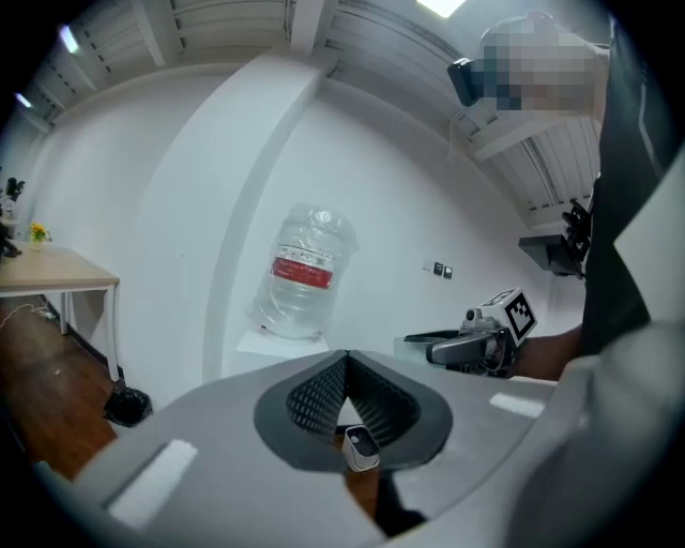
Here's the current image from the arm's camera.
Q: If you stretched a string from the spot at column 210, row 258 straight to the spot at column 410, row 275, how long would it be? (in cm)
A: 122cm.
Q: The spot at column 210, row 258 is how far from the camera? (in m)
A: 0.54m.
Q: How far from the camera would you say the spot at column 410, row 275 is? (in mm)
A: 1168mm.
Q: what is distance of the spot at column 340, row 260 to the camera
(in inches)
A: 22in.
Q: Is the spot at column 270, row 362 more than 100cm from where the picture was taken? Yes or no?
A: No.
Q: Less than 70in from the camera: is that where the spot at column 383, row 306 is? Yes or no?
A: Yes.
